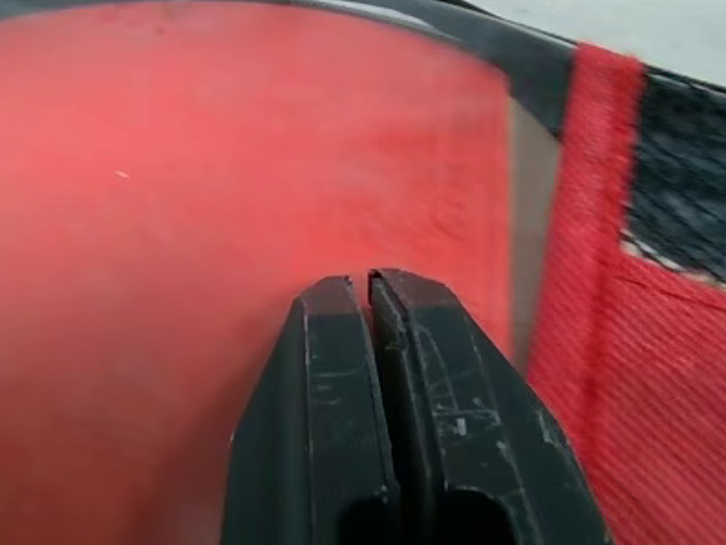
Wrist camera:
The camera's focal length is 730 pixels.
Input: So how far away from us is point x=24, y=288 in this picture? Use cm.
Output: 10.8 cm
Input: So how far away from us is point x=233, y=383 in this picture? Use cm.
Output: 9.9 cm
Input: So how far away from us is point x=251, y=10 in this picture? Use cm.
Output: 14.3 cm
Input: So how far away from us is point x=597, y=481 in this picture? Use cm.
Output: 9.7 cm
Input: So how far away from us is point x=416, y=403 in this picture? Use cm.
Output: 7.0 cm
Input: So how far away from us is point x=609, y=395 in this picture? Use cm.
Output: 10.3 cm
